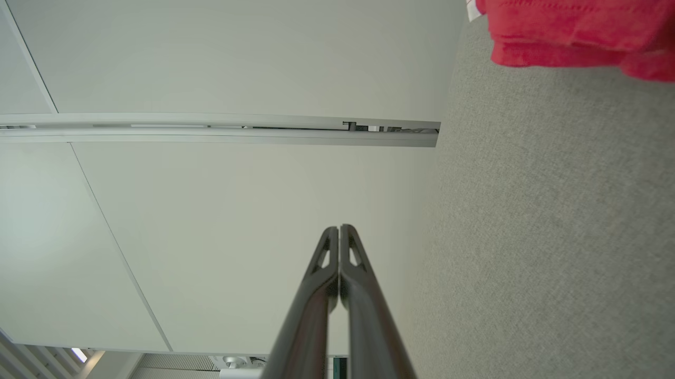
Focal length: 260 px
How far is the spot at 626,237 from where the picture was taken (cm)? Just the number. 11.9
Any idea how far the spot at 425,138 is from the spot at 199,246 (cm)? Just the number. 69.7
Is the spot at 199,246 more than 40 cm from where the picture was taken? yes
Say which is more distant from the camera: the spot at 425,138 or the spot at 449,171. spot at 425,138
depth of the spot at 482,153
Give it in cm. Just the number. 24.8
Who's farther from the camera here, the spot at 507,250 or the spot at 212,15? spot at 212,15
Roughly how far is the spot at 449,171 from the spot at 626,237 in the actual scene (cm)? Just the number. 22.1
